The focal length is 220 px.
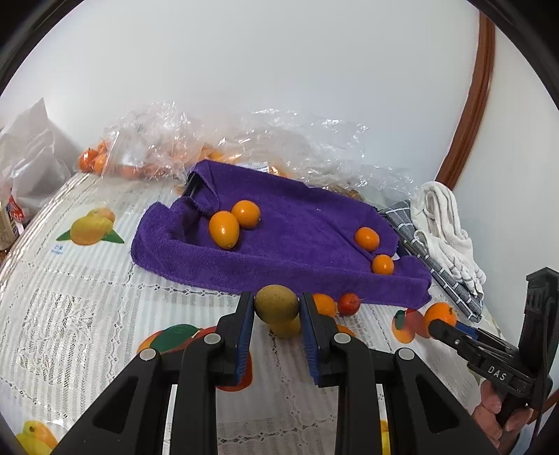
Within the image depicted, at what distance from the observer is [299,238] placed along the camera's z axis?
0.277 m

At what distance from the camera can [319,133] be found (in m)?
0.377

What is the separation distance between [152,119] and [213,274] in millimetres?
273

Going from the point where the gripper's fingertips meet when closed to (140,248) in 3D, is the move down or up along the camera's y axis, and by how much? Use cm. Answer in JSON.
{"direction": "up", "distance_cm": 3.0}

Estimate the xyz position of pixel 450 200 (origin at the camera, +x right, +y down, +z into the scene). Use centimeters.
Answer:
(38.6, -9.5, 35.3)

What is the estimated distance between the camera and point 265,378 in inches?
5.19

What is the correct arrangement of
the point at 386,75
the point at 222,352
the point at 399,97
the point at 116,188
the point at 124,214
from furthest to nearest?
the point at 399,97 → the point at 386,75 → the point at 116,188 → the point at 124,214 → the point at 222,352

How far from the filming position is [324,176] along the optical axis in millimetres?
376

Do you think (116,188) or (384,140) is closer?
(116,188)

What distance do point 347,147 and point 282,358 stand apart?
1.278 ft

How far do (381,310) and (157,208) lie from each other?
0.259 meters

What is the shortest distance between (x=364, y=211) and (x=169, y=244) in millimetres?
344

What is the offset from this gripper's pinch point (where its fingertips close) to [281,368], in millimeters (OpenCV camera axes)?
(4, 59, 11)

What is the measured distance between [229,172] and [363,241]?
0.230m

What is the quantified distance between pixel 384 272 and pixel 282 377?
0.191 meters

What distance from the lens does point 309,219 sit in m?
0.329

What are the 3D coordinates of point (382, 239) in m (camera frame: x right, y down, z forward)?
(0.181, -0.006, 0.338)

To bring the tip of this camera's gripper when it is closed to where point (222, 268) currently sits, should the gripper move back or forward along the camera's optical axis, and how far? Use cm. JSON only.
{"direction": "forward", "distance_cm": 3.7}

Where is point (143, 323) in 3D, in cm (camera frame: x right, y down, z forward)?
(-9.9, 6.0, 13.0)

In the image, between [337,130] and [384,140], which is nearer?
[337,130]

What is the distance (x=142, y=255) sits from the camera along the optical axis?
0.161m

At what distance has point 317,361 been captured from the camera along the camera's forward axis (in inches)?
2.76

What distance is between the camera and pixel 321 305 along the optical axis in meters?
0.172

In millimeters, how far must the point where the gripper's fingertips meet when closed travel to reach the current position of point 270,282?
52

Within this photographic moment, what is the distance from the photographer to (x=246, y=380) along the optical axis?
0.415 feet

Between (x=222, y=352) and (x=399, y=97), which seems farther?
(x=399, y=97)

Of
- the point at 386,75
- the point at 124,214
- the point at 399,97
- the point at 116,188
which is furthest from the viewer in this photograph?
the point at 399,97
